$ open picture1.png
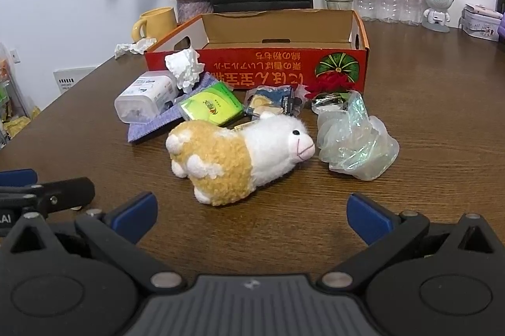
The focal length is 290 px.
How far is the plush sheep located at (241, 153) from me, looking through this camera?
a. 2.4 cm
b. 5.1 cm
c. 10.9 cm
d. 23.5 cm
d.
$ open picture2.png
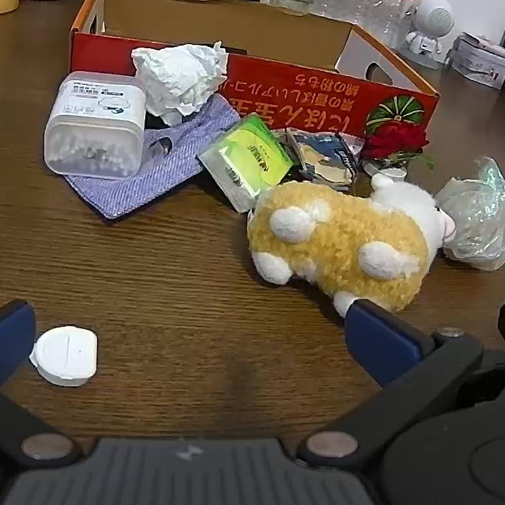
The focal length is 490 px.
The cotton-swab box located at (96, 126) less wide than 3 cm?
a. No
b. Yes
a.
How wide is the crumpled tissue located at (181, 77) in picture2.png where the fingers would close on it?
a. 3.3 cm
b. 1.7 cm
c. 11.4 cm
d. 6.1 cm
d.
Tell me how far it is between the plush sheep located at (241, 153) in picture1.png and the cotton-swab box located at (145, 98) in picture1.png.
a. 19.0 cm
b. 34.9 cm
a.
